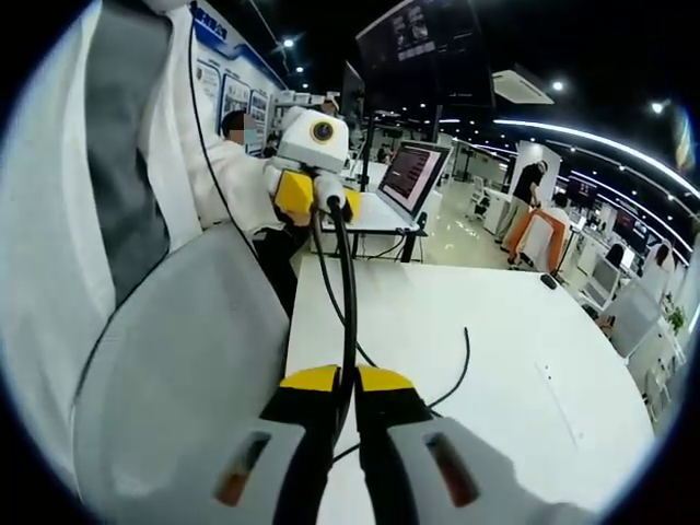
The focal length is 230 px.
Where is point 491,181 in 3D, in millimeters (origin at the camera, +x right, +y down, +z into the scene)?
(3529, -2059, 4665)

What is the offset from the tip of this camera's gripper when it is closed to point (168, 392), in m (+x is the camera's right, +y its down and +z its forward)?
(-0.192, 0.072, 0.033)

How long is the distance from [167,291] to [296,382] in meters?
0.214

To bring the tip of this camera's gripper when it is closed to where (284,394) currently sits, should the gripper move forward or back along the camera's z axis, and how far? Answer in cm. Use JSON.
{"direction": "back", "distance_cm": 4.8}

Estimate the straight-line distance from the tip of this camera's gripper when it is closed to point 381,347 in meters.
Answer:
0.333

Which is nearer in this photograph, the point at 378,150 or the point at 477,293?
the point at 477,293

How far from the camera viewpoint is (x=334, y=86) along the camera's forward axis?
374.6 cm

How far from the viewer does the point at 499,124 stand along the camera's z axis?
3991 mm

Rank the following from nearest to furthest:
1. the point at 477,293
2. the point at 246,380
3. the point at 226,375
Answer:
the point at 226,375, the point at 246,380, the point at 477,293

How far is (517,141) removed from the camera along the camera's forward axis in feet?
13.553

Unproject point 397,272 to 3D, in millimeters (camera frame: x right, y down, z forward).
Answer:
(147, 26, 691)

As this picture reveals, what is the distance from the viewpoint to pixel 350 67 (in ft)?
3.389

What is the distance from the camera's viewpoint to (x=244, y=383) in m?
0.288

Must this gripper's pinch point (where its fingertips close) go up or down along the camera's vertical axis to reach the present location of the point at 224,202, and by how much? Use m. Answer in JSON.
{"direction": "up", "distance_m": 0.150}

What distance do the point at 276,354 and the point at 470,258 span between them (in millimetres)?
2939

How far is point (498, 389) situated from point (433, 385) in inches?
5.93

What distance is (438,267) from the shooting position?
2.467 feet

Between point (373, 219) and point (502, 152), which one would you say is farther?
point (502, 152)

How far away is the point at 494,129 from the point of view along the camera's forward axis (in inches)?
163.25

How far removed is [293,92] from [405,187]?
14.924 feet

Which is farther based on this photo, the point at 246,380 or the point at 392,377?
the point at 246,380

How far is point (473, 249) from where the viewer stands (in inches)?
118.82

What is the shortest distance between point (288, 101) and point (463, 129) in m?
4.162

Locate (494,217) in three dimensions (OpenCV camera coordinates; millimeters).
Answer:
(2692, -869, 3592)

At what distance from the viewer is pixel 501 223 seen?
335.2 centimetres

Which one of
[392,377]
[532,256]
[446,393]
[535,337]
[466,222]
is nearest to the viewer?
[392,377]

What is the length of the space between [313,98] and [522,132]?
16.510 feet
